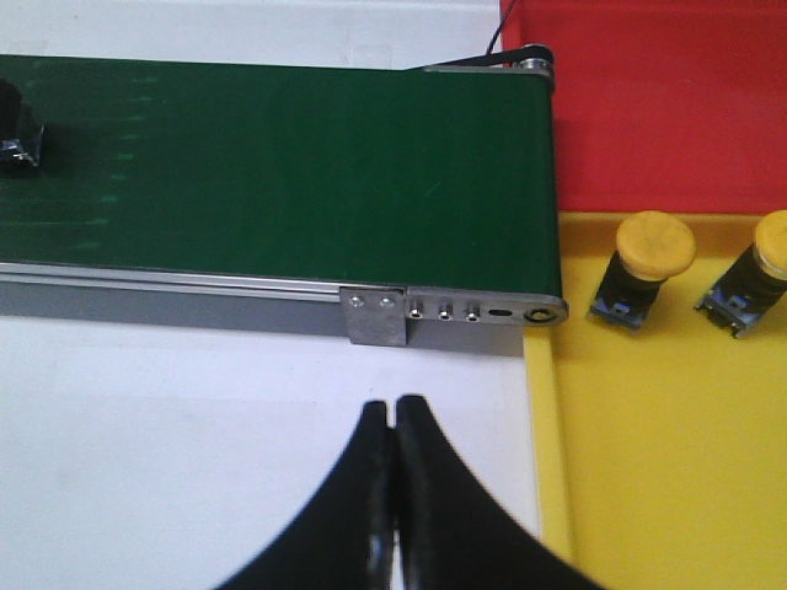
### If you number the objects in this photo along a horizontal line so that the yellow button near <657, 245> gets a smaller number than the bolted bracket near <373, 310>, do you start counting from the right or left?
right

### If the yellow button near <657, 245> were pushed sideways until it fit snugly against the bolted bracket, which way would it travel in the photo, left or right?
left

